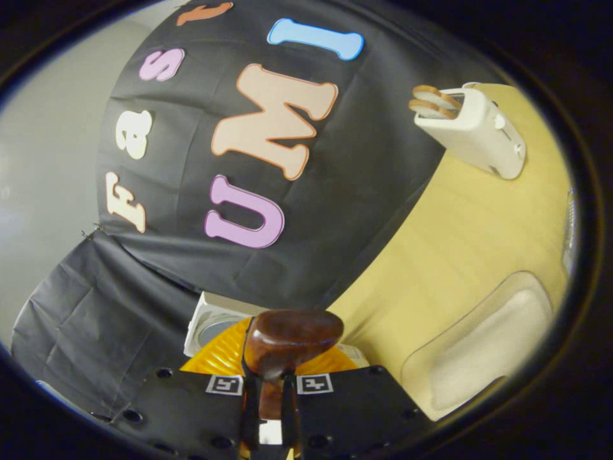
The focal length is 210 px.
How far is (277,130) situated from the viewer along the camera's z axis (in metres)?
0.523

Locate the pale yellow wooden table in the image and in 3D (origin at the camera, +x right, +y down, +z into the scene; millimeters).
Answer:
(435, 243), at (306, 31, 410)

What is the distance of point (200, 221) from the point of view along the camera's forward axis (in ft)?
2.277

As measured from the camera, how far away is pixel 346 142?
1.746 feet

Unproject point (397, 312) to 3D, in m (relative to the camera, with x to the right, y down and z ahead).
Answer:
(0.223, 0.212, 0.414)

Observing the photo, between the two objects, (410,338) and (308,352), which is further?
(410,338)

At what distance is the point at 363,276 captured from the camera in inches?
24.85

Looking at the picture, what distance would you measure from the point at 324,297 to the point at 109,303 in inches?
38.86

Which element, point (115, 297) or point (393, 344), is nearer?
point (393, 344)

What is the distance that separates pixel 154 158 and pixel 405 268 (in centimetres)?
91.6

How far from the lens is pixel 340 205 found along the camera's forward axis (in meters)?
0.630

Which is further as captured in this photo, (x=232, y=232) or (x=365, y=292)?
(x=232, y=232)

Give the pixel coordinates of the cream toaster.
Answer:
(474,130)

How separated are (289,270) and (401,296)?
0.441 metres

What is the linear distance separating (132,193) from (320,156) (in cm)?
79.9

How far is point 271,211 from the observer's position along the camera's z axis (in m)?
0.657

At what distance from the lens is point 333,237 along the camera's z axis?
0.686 m

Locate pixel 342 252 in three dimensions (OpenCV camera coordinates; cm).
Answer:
(12.9, 8.6, 71.0)

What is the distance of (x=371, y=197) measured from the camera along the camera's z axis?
0.608 metres
